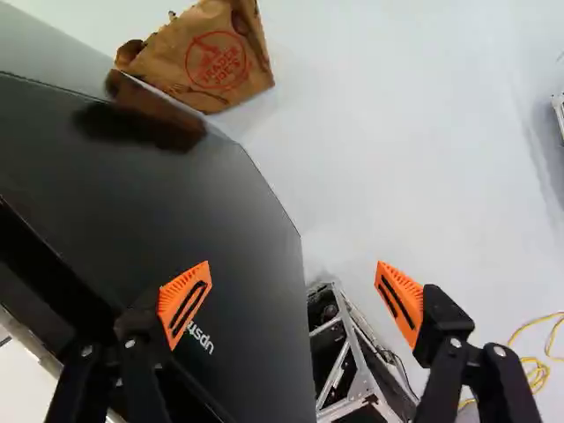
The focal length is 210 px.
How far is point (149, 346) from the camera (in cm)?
10.6
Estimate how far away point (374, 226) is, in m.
0.94
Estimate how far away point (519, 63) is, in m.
0.77
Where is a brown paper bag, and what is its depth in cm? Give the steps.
Location: (206, 57)
Opposite edges: (145, 81), (263, 34)
Size in the image = √((263 − 145)² + (81 − 34)²) = 127 px
Actual size ≈ 34.3 cm
Depth = focal length × actual size / size in the image = 210 × 34.3 / 127 = 56.7 cm
